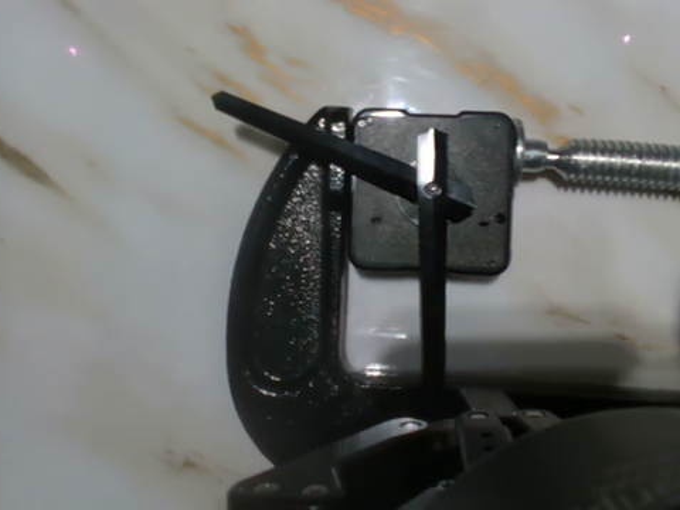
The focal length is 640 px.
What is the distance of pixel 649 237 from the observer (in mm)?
233

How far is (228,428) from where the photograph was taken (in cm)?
24.6

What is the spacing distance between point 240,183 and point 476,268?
9.5 centimetres

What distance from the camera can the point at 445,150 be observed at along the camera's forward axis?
21.2cm

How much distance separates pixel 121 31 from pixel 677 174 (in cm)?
21.0

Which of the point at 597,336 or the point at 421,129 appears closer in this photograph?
the point at 421,129

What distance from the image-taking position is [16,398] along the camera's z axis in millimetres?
253

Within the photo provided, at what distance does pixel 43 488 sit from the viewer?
0.827ft

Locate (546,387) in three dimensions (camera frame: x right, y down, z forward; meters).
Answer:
(0.077, 0.049, 0.236)

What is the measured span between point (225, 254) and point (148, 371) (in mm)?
54

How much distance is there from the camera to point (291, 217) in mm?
228

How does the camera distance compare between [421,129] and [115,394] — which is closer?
[421,129]

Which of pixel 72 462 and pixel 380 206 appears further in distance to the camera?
pixel 72 462

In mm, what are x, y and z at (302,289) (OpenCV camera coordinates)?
(-13, 12, 230)

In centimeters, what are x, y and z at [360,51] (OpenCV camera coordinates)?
(0.8, -7.7, 24.2)

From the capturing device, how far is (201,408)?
0.811 ft

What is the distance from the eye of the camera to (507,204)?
21.2 centimetres

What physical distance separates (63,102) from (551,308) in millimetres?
201

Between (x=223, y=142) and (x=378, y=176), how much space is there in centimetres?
6.9

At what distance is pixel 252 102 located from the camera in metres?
0.230

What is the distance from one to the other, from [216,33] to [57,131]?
0.233 ft
